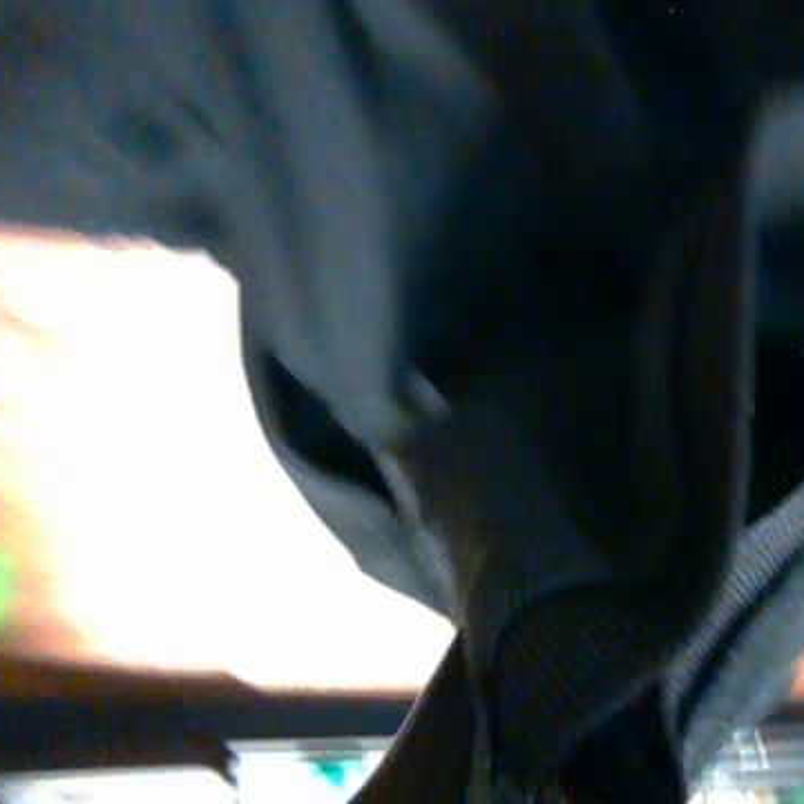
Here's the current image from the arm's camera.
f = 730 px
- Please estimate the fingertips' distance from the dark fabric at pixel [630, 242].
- 9.1 cm.
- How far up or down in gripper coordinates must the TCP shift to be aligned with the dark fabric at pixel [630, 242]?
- 3.6 cm up.
